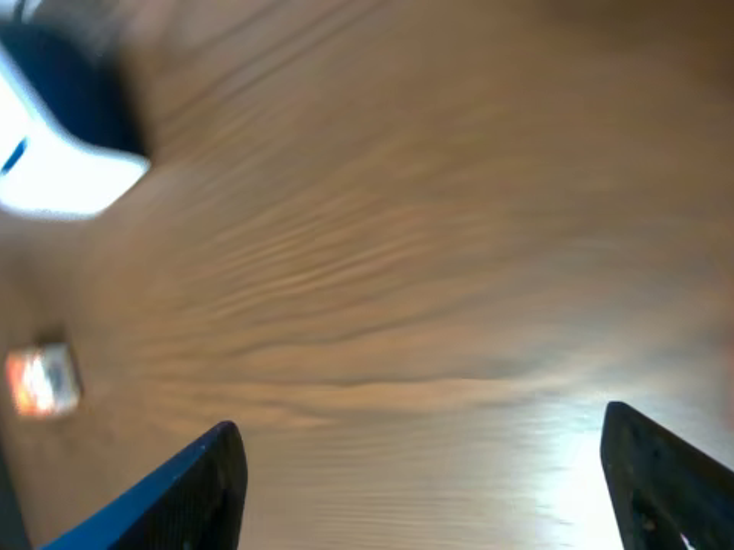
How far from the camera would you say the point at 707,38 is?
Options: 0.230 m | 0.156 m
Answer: 0.156 m
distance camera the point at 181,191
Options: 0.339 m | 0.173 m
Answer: 0.339 m
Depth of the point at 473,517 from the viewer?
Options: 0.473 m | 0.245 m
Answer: 0.245 m
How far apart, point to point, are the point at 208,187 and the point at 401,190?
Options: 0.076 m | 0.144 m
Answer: 0.144 m
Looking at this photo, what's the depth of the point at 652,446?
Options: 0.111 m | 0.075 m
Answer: 0.075 m
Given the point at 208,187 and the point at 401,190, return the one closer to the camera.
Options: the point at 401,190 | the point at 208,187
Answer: the point at 401,190
